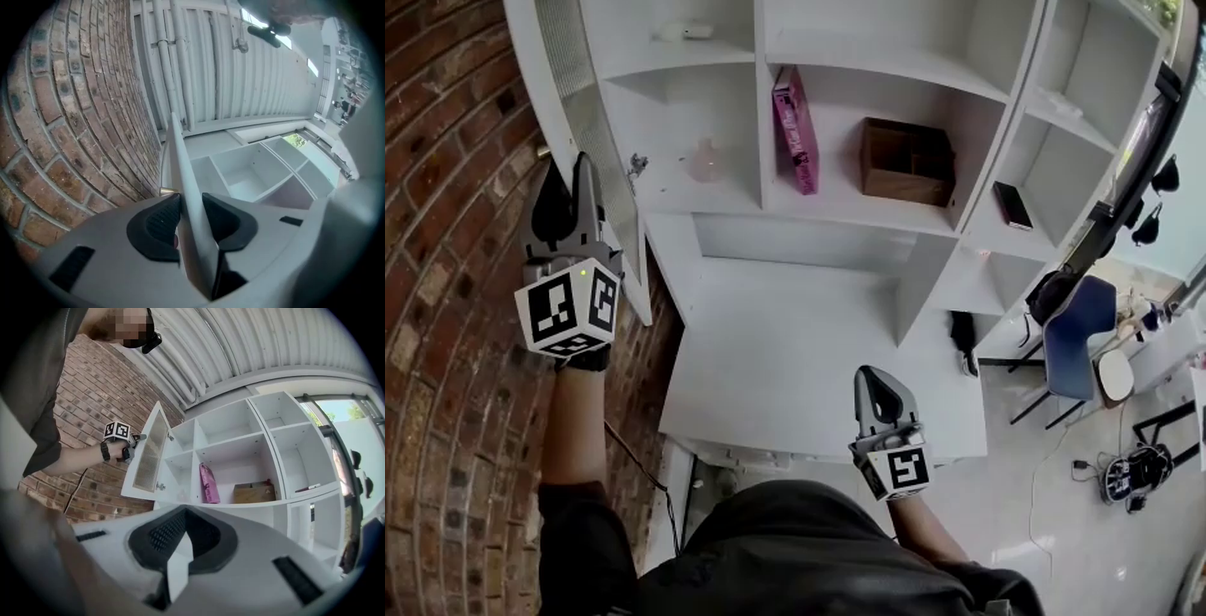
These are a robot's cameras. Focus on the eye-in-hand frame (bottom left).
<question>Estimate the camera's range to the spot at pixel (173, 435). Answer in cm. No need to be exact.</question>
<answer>Roughly 85 centimeters from the viewpoint.</answer>
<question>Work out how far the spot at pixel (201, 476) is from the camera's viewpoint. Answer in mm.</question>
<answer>It's roughly 555 millimeters from the lens.</answer>
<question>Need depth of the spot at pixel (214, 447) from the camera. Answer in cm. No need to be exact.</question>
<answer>Estimated at 50 centimeters.</answer>
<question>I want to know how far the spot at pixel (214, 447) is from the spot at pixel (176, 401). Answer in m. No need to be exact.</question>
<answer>Close to 1.20 meters.</answer>
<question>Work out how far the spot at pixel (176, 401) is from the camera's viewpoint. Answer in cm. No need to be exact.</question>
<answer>The spot at pixel (176, 401) sits about 127 centimeters away.</answer>
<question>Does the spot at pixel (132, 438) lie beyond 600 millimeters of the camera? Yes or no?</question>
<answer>no</answer>
